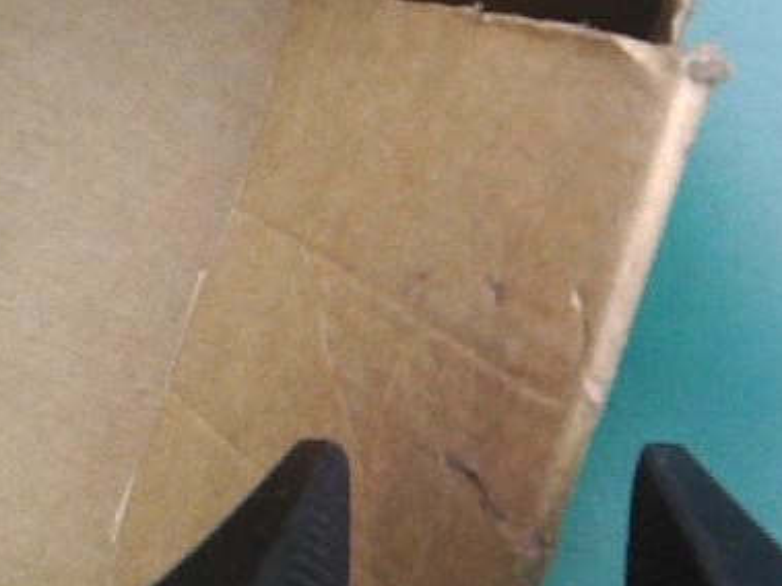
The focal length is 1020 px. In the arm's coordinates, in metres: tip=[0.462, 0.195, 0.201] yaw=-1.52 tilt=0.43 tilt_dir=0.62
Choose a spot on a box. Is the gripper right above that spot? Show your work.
Box: at (252, 128)
Spot straight below the gripper: (595, 393)
Gap right in the image ≈ -0.080 m
Gap up in the image ≈ 0.058 m
Image right, in the arm's axes = (cos(yaw), sin(yaw)) = (cos(-1.52), sin(-1.52)) = (0.051, -0.999)
Image up, in the arm's axes = (-sin(yaw), cos(yaw)) = (0.999, 0.051)
Move = gap right · image right + gap up · image up = -0.080 · (0.051, -0.999) + 0.058 · (0.999, 0.051) = (0.054, 0.083) m
New position = tip + move = (0.462, 0.195) + (0.054, 0.083) = (0.516, 0.278) m
Length of the move = √(0.054² + 0.083²) = 0.099 m
Lined up (within 0.02 m)? 0.099 ≥ 0.02, so no
